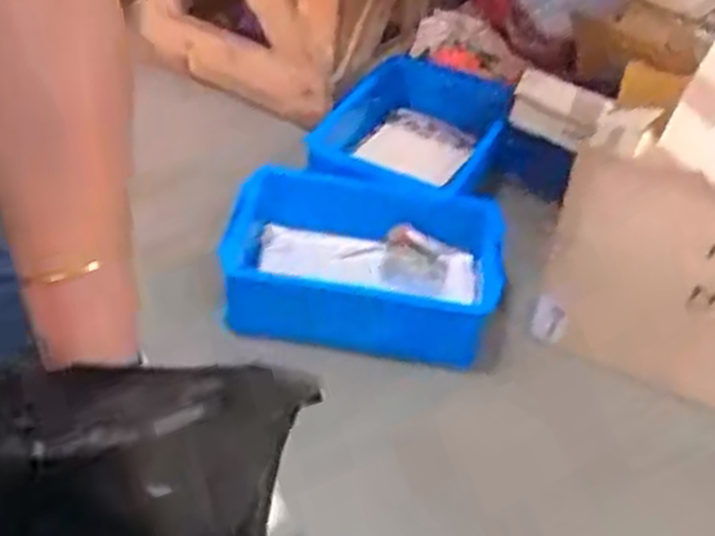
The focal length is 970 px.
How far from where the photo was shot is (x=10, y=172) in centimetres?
44.7

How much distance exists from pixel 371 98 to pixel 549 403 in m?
0.66

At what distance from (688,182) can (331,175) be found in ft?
1.73

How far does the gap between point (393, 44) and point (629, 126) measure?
0.58m

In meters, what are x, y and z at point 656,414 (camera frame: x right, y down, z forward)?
(0.387, 0.189, 1.261)

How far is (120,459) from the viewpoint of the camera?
1.616 ft

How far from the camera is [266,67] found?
151.3 centimetres

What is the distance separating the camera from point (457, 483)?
1.43 meters

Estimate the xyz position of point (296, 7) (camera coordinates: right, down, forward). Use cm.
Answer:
(-9.1, -39.4, 146.8)

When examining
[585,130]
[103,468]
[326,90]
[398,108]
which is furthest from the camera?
[398,108]

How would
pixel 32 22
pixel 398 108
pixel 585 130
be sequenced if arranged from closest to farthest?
1. pixel 32 22
2. pixel 585 130
3. pixel 398 108

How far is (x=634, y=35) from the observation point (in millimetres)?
1434

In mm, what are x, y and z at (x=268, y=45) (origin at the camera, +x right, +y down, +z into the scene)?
(-139, -347, 1515)

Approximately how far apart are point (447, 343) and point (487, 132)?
1.482 ft

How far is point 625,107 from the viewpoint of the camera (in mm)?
1204

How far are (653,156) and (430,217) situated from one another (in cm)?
36.4

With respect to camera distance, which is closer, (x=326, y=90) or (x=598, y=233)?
(x=598, y=233)

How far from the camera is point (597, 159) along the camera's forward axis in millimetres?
1203

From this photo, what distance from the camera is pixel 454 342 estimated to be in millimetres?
1230

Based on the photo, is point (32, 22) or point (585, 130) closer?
point (32, 22)

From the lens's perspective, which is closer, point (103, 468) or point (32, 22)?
point (32, 22)

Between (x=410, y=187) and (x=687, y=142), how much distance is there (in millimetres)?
439

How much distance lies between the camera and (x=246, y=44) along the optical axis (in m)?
1.53
